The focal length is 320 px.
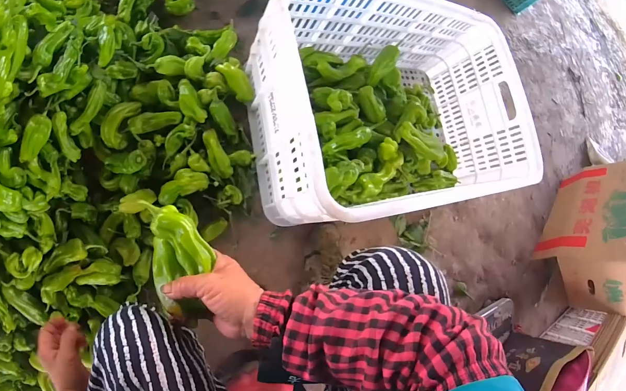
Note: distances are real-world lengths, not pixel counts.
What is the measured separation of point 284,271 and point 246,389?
0.919 feet

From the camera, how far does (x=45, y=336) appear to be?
0.293m

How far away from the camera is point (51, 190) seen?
0.459m

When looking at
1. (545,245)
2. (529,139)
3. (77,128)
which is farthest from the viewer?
(545,245)

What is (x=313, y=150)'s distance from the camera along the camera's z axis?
40.2 centimetres

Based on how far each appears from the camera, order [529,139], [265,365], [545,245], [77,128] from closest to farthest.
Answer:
[265,365] → [77,128] → [529,139] → [545,245]

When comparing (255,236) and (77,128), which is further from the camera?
(255,236)

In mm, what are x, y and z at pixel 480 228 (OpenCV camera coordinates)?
(536, 100, 911)

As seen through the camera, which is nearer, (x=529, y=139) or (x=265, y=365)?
(x=265, y=365)

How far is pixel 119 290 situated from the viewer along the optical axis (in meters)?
0.577

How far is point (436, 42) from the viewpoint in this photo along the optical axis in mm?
733

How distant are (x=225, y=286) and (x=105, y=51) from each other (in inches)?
20.01

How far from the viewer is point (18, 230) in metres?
0.424

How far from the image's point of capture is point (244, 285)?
0.959 feet

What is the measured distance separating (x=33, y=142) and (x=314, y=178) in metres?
0.511

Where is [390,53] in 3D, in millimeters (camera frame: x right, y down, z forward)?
(191, -331, 685)

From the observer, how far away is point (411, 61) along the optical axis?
0.838m

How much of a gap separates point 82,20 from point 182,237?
0.572 meters

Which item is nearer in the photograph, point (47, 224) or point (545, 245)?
point (47, 224)

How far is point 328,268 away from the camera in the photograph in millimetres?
682

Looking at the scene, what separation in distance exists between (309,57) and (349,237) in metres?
0.439

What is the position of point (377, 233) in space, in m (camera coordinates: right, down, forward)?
(0.169, 0.098, 0.825)

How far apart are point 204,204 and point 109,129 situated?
259 mm
